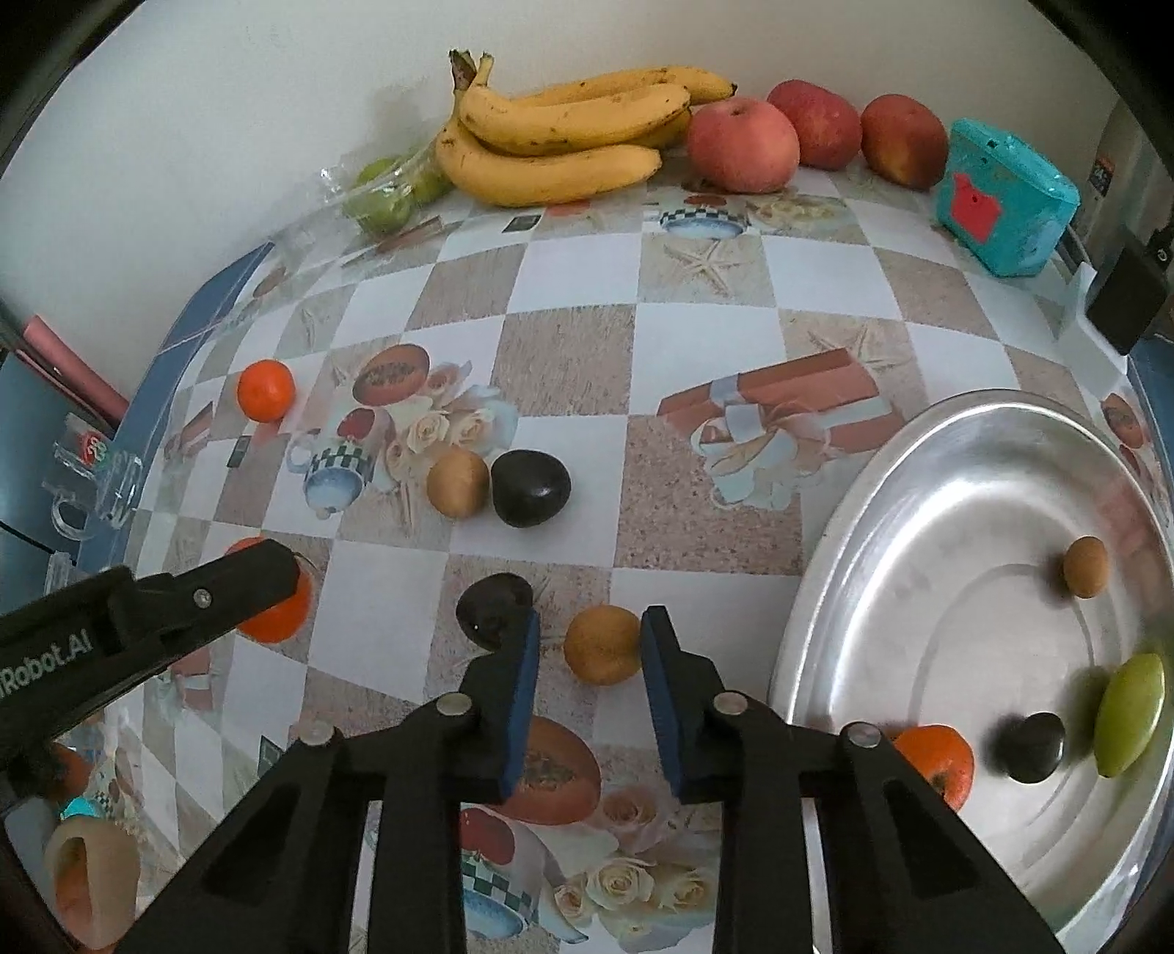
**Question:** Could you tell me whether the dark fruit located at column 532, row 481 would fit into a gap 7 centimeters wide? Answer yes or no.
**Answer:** yes

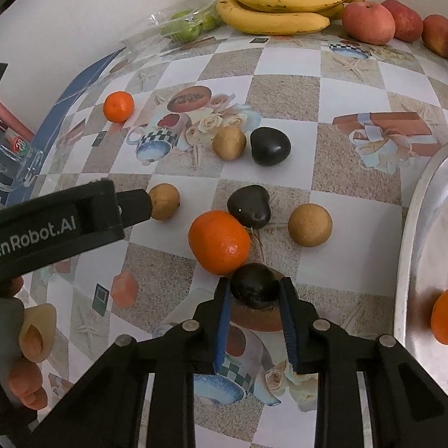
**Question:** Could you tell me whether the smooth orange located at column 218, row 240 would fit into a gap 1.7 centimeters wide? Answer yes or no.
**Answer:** no

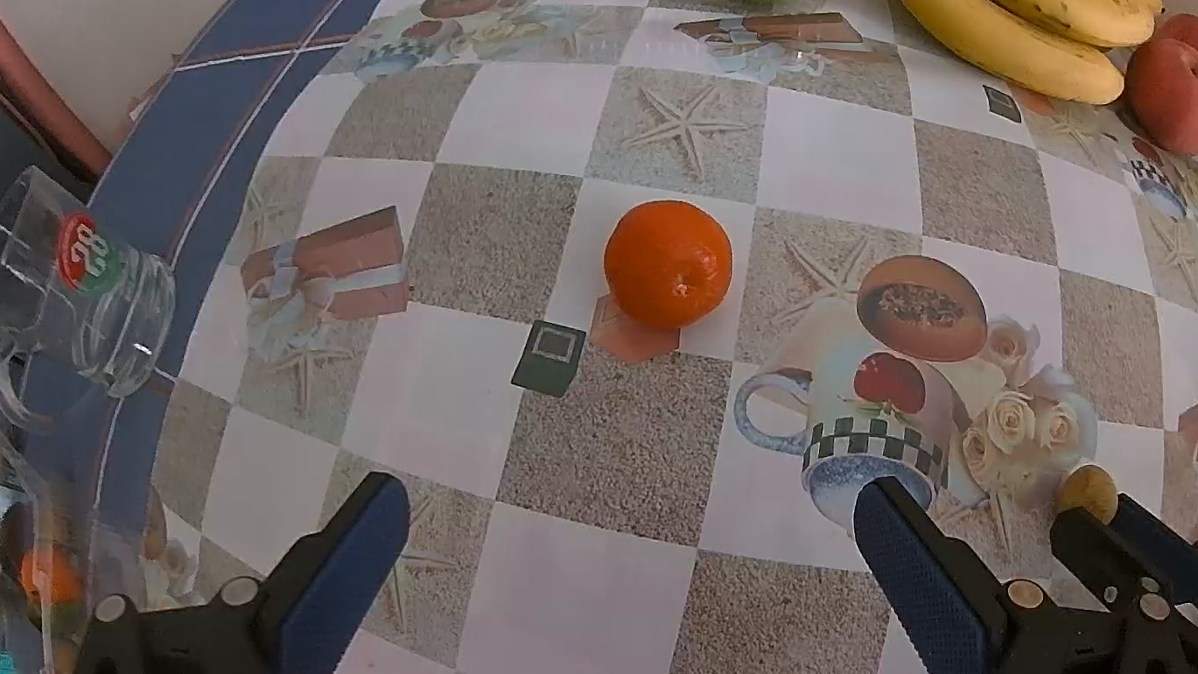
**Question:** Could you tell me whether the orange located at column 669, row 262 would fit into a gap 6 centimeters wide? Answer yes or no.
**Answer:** yes

